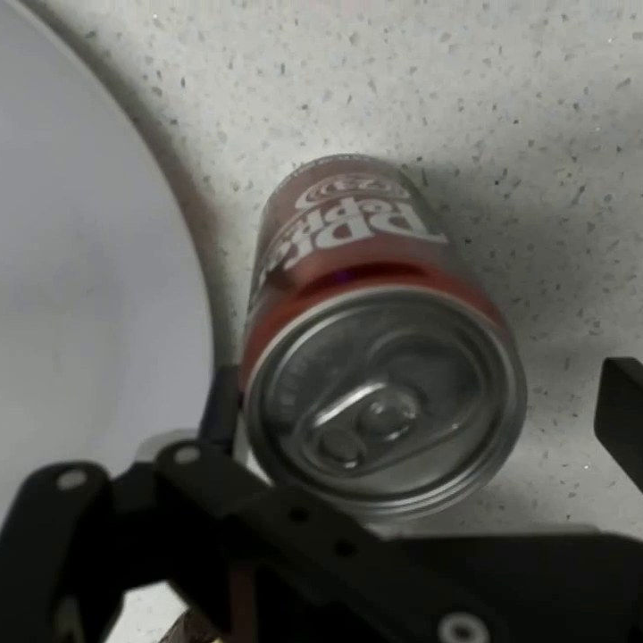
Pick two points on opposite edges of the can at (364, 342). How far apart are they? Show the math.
True span ~ 5.2 cm
Opposite edges: (244, 424), (470, 272)
Span in the image = sqrt((470 - 244)**2 + (424 - 272)**2) = 272 px
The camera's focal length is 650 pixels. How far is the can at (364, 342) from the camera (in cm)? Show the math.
Distance from the camera = focal length * true span / span in the image = 650 * 5.2 / 272 = 12.4 cm
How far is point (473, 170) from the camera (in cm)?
21.0
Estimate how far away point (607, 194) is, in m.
0.21
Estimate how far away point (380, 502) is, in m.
0.14
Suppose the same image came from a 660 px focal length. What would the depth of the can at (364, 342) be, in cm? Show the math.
Distance from the camera = focal length * true span / span in the image = 660 * 5.2 / 272 = 12.6 cm
